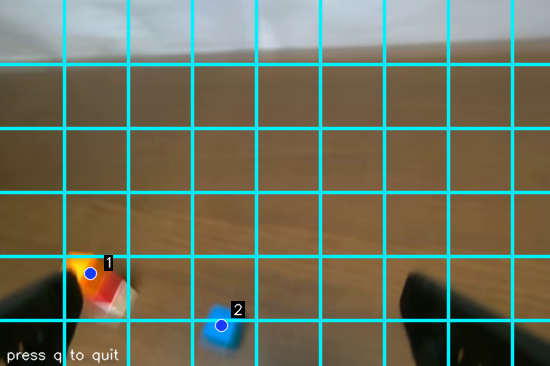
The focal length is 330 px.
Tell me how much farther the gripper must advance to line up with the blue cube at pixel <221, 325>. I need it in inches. 5
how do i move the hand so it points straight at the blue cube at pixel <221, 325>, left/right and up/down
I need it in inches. 1 to the left and 6 down
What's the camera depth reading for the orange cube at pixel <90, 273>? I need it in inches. 11
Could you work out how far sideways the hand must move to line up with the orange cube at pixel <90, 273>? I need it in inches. 5 to the left
